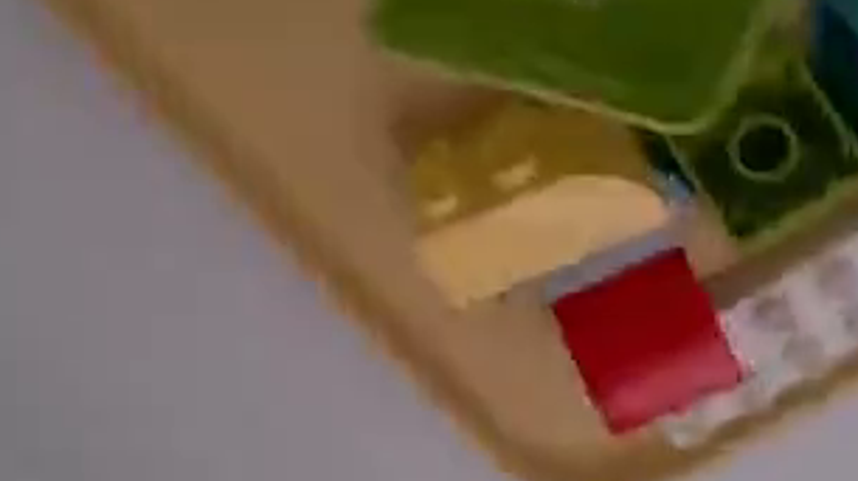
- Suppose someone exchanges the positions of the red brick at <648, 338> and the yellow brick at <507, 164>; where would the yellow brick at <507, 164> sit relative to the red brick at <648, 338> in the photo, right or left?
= right
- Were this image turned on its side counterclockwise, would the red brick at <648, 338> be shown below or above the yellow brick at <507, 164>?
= above
